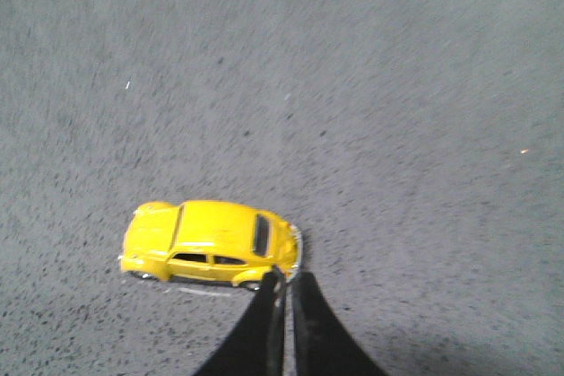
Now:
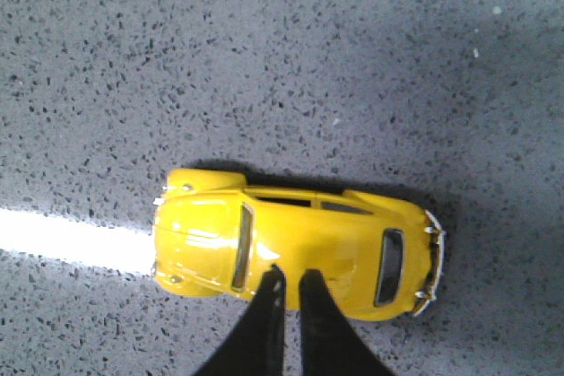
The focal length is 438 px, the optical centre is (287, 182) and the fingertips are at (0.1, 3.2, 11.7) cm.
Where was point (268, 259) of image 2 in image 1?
[192, 231]
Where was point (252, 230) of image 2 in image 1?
[182, 217]
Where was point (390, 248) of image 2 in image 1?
[260, 222]
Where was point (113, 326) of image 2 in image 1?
[83, 313]
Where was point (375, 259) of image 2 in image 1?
[250, 226]
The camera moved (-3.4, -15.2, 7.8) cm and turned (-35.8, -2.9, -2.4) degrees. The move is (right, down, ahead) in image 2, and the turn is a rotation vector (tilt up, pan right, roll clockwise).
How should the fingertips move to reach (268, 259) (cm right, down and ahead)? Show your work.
In image 1: (192, 231)
Lens distortion: small
Corrected for the turn = (192, 231) rotated by (35.8, 2.9, 2.4) degrees = (208, -68)
Disparity in y = -68 - 259 = -327 px
Pixels from centre = -68 - 182 = -250 px
Depth = (focal length * move down - pixels from centre * move ahead) / disparity = (438 * (-15.2) - (-250) * 7.8) / (-327) = (-6657.6 - (-1950)) / (-327) = -4707.6 / (-327) = 14.4 cm
Right of the camera = (x - centre x) * depth / focal length = (268 - 287) * 14.4 / 438 = -0.6 cm
Down from the camera = (y - centre y) * depth / focal length = (259 - 182) * 14.4 / 438 = 2.5 cm
Offset = (right, down, depth) - fingertips = (-0.6, 2.5, 14.4) - (0.1, 3.2, 11.7) = (-0.7, -0.7, 2.7) cm
Between the fingers? no
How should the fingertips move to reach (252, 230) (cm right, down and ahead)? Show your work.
In image 1: (182, 217)
Lens distortion: small
Corrected for the turn = (182, 217) rotated by (35.8, 2.9, 2.4) degrees = (195, -87)
Disparity in y = -87 - 230 = -317 px
Pixels from centre = -87 - 182 = -269 px
Depth = (focal length * move down - pixels from centre * move ahead) / disparity = (438 * (-15.2) - (-269) * 7.8) / (-317) = (-6657.6 - (-2098.2)) / (-317) = -4559.4 / (-317) = 14.4 cm
Right of the camera = (x - centre x) * depth / focal length = (252 - 287) * 14.4 / 438 = -1.2 cm
Down from the camera = (y - centre y) * depth / focal length = (230 - 182) * 14.4 / 438 = 1.6 cm
Offset = (right, down, depth) - fingertips = (-1.2, 1.6, 14.4) - (0.1, 3.2, 11.7) = (-1.3, -1.6, 2.7) cm
Between the fingers? no
